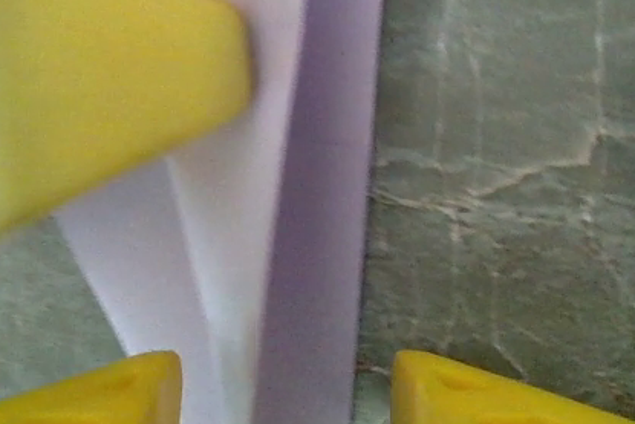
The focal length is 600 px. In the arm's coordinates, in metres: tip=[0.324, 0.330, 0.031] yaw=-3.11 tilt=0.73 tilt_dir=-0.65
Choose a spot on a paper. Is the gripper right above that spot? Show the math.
Paper: at (227, 270)
Where the gripper would land: (329, 356)
Error right in the picture ≈ -0.023 m
Error up in the picture ≈ 0.013 m
Picture right, in the arm's axes = (cos(yaw), sin(yaw)) = (cos(-3.11), sin(-3.11)) = (-1.000, -0.032)
Picture up, in the arm's axes = (-sin(yaw), cos(yaw)) = (0.032, -1.000)
Move = error right × picture right + error up × picture up = -0.023 × (-1.000, -0.032) + 0.013 × (0.032, -1.000) = (0.023, -0.012) m
Target = tip + move = (0.324, 0.330) + (0.023, -0.012) = (0.347, 0.318) m
Distance to move = √(0.023² + (-0.012)²) = 0.026 m
Lined up (within 0.02 m)? 0.026 ≥ 0.02, so no
